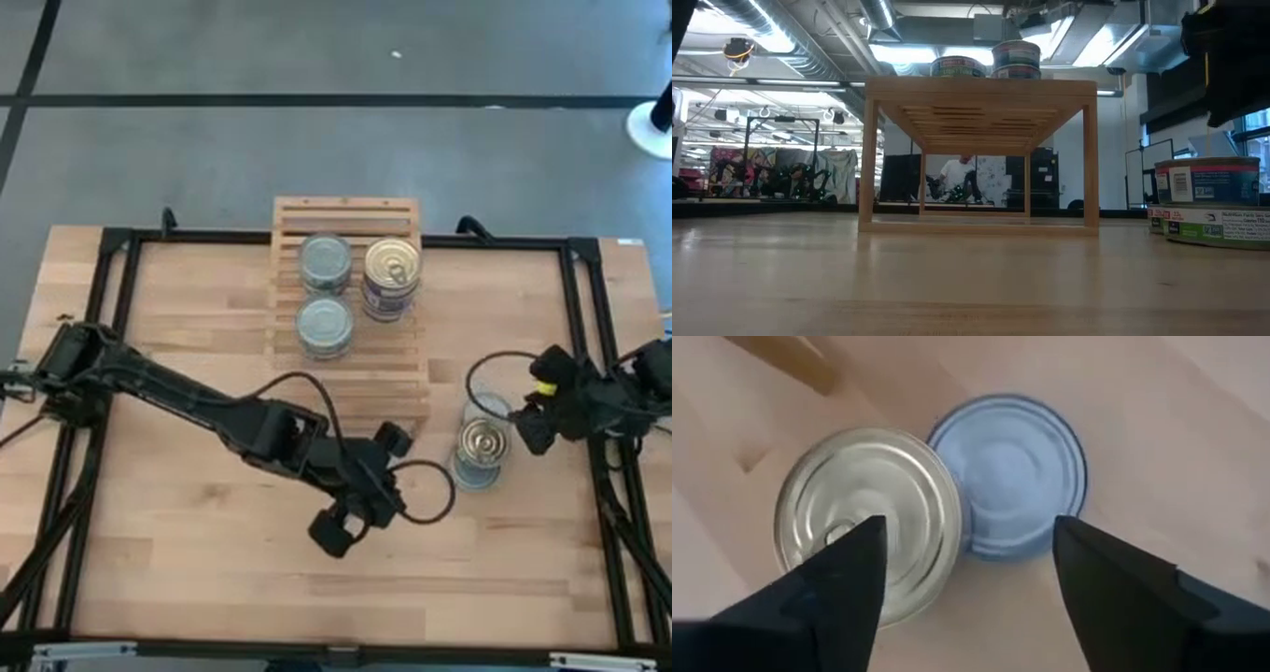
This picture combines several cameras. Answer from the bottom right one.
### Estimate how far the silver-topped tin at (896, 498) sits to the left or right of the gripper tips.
1.1 in left

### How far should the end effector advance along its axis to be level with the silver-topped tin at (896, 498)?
2.6 in

